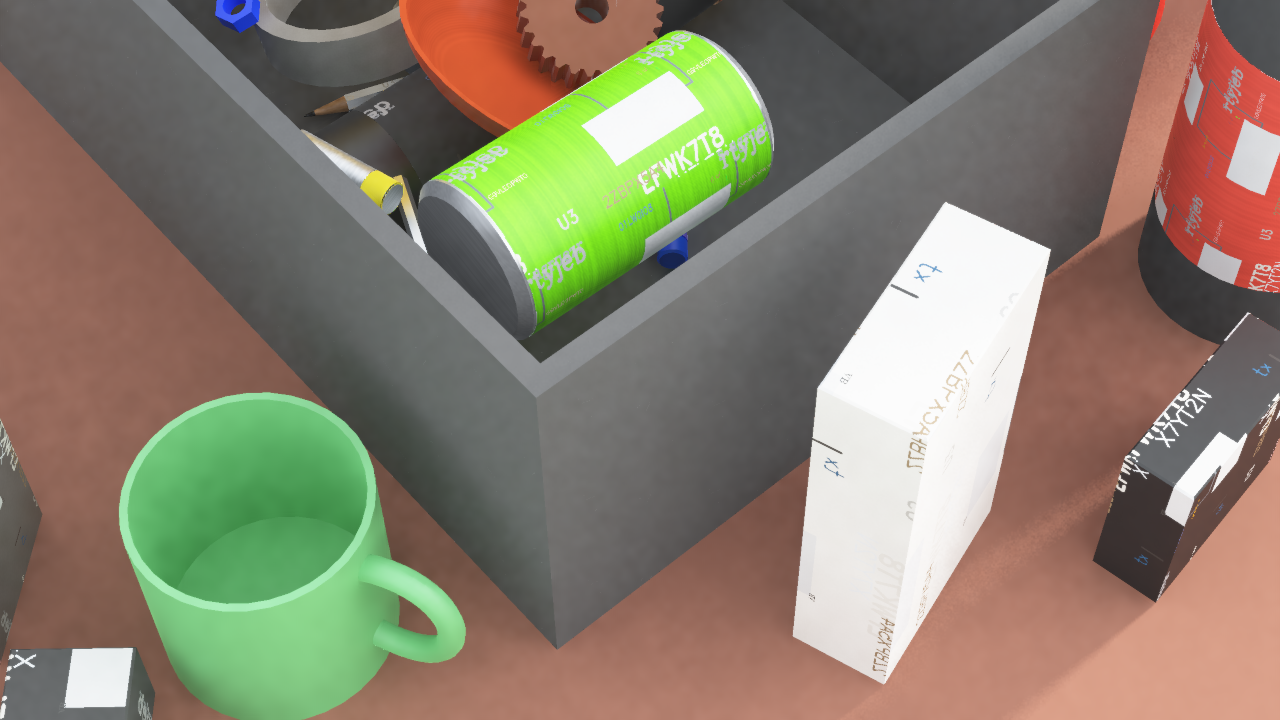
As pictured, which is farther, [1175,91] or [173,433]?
[1175,91]

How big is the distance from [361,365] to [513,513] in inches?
3.58

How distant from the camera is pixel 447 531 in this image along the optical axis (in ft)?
2.85

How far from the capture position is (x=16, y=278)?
3.098 ft

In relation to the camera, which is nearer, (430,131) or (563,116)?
(563,116)

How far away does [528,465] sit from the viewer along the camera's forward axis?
2.446 feet

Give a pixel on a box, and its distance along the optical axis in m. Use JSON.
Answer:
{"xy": [1195, 461], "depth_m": 0.797}

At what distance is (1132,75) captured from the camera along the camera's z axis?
864 millimetres

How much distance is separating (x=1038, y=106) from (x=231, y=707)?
1.213 feet

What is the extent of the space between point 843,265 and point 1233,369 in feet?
0.50

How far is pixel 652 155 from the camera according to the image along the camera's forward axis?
0.79 meters

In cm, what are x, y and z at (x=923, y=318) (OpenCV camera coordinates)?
(9.1, -1.3, 72.1)

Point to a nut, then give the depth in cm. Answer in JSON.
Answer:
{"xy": [241, 18], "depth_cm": 93.3}

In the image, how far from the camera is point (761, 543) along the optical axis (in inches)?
34.14

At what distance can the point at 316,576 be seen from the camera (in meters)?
0.86

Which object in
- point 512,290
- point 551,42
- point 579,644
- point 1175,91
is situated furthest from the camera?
point 1175,91

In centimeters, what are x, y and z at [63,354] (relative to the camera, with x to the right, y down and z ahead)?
(-23.8, -0.2, 92.1)

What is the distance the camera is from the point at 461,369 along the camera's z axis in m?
0.74

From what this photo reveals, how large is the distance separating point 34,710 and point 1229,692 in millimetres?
434
